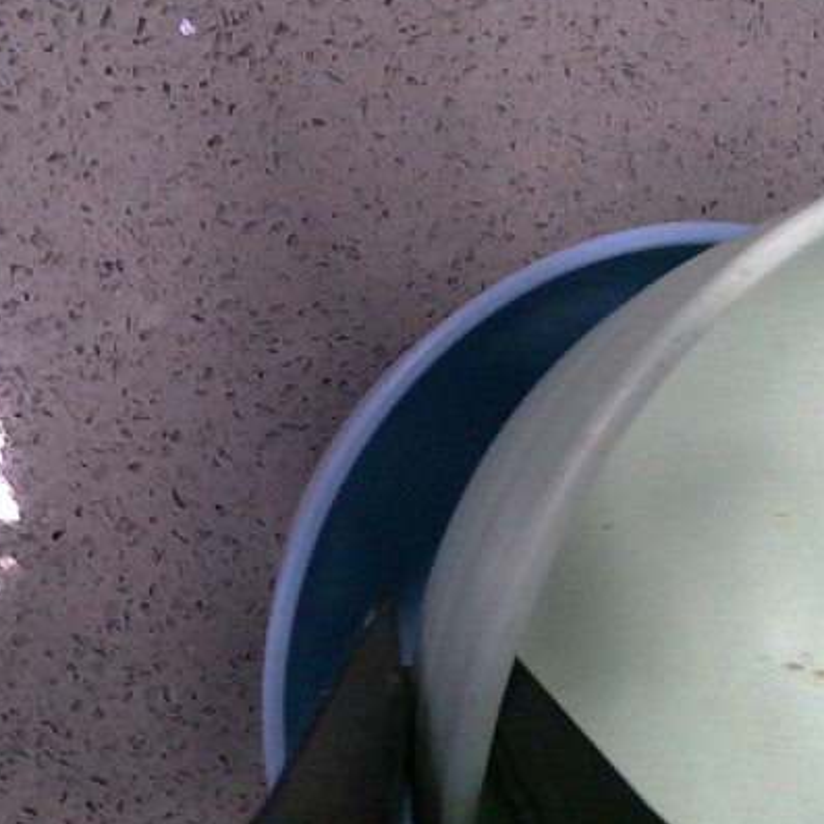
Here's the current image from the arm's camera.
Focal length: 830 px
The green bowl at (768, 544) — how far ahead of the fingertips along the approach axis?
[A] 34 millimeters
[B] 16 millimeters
A
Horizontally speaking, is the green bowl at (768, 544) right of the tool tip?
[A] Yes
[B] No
A
